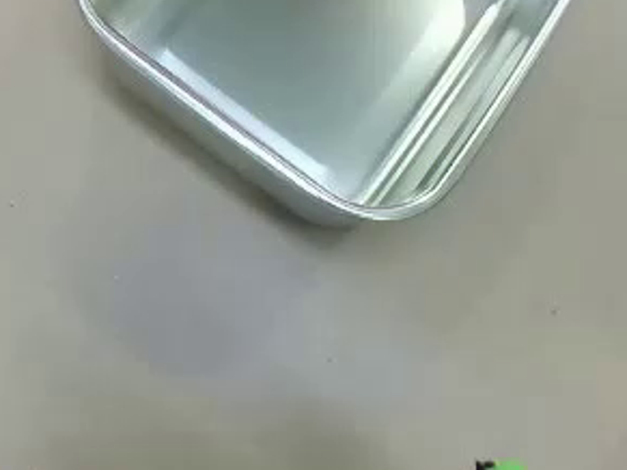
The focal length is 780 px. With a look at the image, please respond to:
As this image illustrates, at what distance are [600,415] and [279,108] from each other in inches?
6.55

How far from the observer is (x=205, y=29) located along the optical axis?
0.874 feet

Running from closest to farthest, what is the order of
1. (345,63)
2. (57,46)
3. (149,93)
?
(149,93), (57,46), (345,63)

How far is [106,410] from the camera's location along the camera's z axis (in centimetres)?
23.7

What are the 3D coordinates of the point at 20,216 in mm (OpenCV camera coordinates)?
(-95, -7, 241)

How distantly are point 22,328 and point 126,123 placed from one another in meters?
0.08

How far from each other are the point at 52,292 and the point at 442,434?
141 mm

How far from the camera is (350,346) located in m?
0.26

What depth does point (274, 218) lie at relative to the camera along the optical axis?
0.26 meters

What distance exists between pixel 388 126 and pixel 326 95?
0.03 meters

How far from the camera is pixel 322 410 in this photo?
0.26 meters

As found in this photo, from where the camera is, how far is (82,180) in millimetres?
248

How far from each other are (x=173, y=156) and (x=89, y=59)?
0.150 feet

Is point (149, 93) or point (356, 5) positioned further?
point (356, 5)

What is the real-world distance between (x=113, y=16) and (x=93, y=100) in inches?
1.16

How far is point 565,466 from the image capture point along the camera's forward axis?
0.27 m

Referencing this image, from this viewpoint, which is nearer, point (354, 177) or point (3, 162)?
point (3, 162)

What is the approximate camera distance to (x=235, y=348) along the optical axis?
0.25 m

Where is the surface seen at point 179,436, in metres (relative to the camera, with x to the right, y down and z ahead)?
(-0.042, 0.065, 0.242)

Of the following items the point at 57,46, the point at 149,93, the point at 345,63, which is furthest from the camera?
the point at 345,63

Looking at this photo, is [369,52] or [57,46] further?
[369,52]

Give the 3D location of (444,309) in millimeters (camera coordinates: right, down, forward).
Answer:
(47, 26, 272)

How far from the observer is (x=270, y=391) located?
0.825 feet
